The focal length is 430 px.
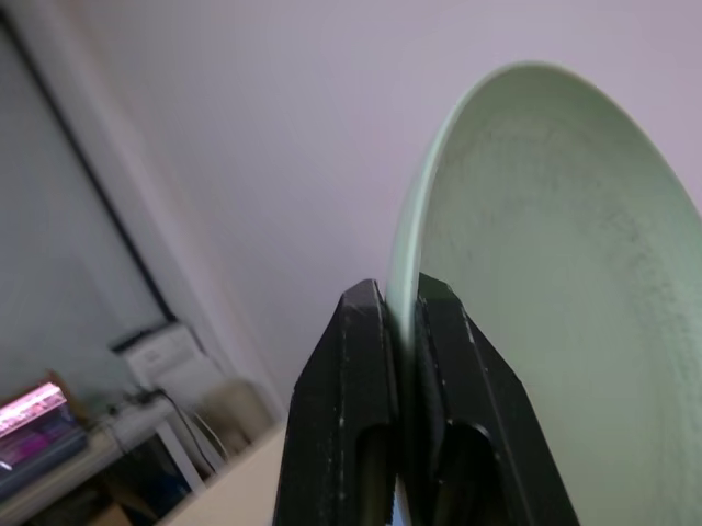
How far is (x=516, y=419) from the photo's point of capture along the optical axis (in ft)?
0.20

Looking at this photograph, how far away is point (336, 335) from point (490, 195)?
0.09 m

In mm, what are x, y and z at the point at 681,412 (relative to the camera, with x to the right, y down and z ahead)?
(130, 58, 166)

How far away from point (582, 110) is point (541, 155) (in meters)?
0.03

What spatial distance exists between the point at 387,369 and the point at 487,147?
0.09 meters

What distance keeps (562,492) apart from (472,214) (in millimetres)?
87

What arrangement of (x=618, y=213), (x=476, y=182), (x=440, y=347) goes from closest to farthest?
(x=440, y=347)
(x=476, y=182)
(x=618, y=213)

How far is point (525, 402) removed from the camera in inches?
2.51

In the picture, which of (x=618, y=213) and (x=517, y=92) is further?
(x=618, y=213)

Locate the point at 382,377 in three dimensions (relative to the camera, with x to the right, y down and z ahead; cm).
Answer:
(0.5, 1.7, 6.4)

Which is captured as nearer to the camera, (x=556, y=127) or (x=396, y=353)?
(x=396, y=353)

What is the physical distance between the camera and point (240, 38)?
35.15 inches

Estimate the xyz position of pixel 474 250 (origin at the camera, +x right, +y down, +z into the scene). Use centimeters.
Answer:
(3.9, -0.4, 12.9)

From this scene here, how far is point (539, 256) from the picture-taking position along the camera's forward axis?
15.2 cm

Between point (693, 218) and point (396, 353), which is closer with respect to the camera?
point (396, 353)

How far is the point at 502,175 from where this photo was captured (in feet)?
0.46

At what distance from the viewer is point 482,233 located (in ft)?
0.44

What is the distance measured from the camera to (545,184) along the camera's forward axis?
0.511 feet

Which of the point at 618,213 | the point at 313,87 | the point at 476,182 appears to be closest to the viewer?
the point at 476,182

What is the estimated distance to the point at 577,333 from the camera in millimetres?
161

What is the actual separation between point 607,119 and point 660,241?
0.06m

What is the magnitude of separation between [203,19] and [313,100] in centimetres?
32.9

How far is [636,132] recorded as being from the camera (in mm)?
170
